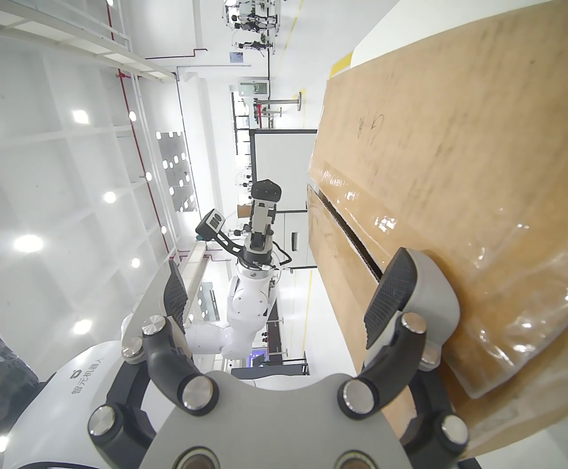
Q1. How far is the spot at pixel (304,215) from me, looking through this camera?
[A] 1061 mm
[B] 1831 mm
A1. [A]

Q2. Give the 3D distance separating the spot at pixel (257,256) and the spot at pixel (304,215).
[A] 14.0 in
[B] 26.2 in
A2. [B]

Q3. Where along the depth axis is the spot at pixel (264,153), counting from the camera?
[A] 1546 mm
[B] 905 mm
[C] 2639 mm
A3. [B]

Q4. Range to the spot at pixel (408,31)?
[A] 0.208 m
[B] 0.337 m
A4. [B]

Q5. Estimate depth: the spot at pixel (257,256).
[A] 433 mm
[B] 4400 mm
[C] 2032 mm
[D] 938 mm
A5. [A]

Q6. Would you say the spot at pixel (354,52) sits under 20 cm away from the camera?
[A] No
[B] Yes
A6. [A]

